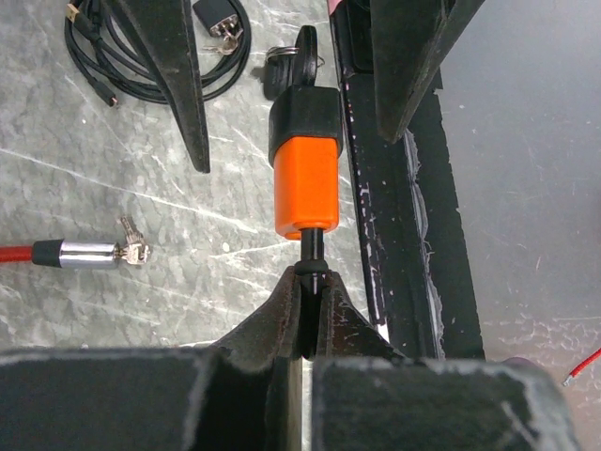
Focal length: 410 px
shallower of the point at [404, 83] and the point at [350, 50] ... point at [404, 83]
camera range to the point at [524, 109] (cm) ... 49.7
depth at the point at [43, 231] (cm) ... 36.3
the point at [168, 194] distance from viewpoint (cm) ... 39.0
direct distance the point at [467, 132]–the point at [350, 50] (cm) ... 16.7
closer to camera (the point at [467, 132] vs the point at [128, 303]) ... point at [128, 303]
